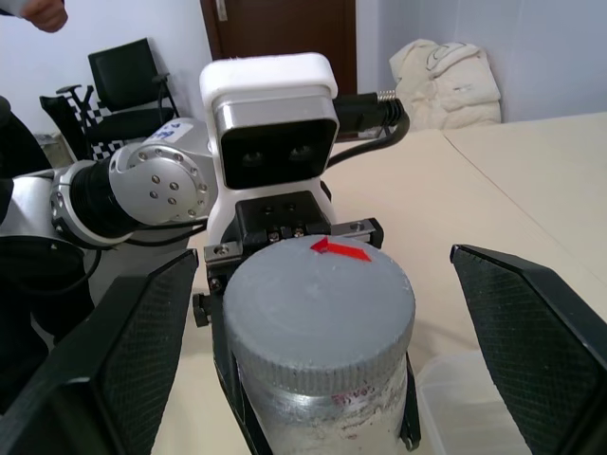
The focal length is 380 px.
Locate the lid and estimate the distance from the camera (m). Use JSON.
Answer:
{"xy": [321, 299], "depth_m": 0.088}

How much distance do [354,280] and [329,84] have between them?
2.75 inches

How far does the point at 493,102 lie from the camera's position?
107.9 cm

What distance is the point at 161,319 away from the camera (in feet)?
0.251

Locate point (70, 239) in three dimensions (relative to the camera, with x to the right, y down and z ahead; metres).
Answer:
(-0.161, 0.013, 0.270)

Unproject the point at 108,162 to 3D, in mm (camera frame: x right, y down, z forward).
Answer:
(-123, -38, 247)

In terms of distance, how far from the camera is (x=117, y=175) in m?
0.236

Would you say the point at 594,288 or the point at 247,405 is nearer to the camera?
the point at 247,405

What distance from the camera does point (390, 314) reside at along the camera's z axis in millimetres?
83

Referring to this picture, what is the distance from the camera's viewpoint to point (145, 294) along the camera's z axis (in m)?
0.070

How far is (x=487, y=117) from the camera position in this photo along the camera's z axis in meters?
1.077

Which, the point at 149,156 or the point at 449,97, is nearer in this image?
the point at 149,156

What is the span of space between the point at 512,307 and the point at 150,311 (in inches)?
2.84

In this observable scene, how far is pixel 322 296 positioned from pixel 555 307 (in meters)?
0.046

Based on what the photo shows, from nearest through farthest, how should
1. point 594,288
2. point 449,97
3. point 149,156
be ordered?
1. point 149,156
2. point 594,288
3. point 449,97

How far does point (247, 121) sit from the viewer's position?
11.7 centimetres

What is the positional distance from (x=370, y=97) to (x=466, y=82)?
3.596 feet

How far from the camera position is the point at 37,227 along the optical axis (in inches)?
10.29

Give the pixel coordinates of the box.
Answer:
[465, 403]
